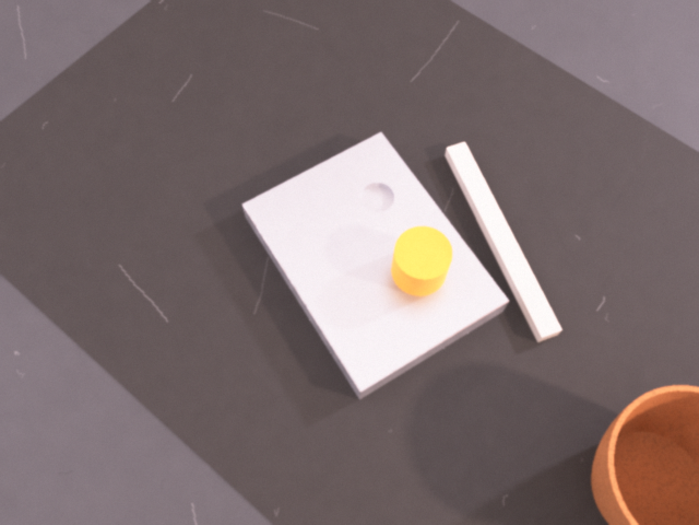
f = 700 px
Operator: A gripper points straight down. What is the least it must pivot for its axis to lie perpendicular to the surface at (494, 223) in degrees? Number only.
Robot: 0
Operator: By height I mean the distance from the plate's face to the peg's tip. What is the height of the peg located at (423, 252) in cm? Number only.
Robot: 2
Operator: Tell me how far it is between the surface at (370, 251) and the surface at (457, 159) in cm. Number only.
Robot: 6
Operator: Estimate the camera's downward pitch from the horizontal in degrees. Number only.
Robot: 66
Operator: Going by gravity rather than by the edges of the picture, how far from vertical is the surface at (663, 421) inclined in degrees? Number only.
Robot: 14
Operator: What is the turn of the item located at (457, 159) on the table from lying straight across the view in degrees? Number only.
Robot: 70
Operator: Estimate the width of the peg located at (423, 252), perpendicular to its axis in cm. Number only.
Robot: 2
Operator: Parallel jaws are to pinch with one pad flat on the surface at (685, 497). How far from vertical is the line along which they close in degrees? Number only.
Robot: 0
